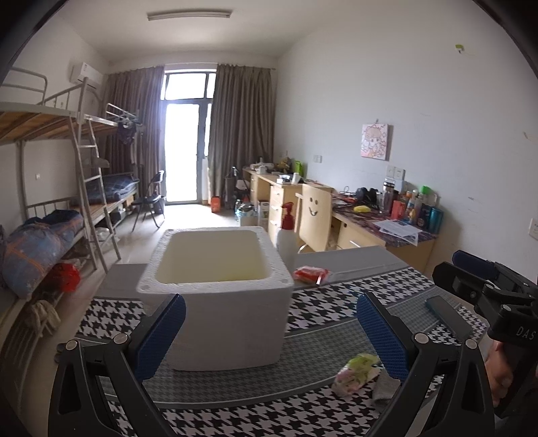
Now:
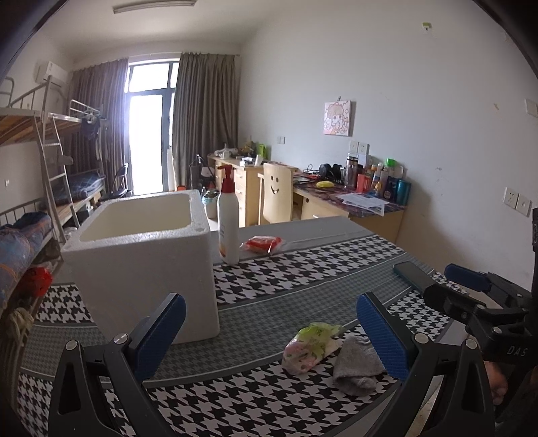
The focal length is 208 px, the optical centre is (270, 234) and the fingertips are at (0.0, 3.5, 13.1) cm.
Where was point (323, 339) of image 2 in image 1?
[367, 367]
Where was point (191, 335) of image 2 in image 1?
[254, 362]
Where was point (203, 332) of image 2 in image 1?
[265, 359]
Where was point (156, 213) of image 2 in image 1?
[224, 250]
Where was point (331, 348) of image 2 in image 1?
[371, 374]
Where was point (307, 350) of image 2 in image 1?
[354, 376]
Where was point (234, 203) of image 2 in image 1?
[293, 240]
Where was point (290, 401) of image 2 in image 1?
[336, 418]
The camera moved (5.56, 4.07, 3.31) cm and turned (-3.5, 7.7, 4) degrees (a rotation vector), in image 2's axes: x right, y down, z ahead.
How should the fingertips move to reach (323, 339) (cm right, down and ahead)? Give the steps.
Match in image 1: (367, 367)
Lens distortion: too large to triangulate
Estimated depth ≈ 23.3 cm
Right of the camera ≈ 6.7 cm
Down from the camera ≈ 13.3 cm
Offset = (right, down, depth) − fingertips = (6.7, 13.3, 23.3) − (0.0, 3.5, 13.1) = (6.7, 9.8, 10.2) cm
Between the fingers? no
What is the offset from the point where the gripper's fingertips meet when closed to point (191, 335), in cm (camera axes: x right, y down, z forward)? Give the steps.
Match in image 1: (254, 362)
Lens distortion: too large to triangulate
Estimated depth ≈ 23.0 cm
Right of the camera ≈ -10.2 cm
Down from the camera ≈ 13.0 cm
Offset = (right, down, depth) − fingertips = (-10.2, 13.0, 23.0) − (0.0, 3.5, 13.1) = (-10.2, 9.5, 9.9) cm
Between the fingers? no
